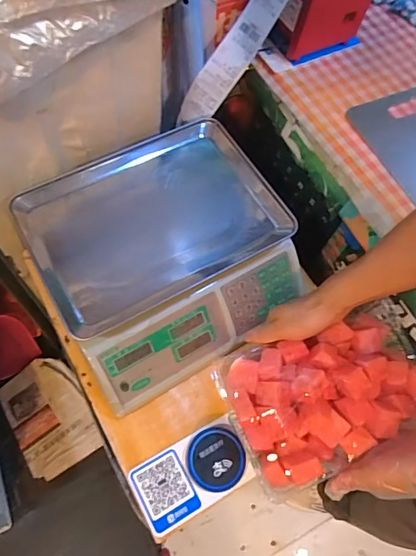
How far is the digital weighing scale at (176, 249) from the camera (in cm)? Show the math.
Edge pixels: (58, 313), (273, 190)
Actual size ≈ 35.5 cm
Size in pixels = √((273 - 58)² + (313 - 190)²) = 248 px
Focal length ≈ 420 px
Distance from the camera = focal length · actual size / size in pixels = 420 · 35.5 / 248 = 60.1 cm
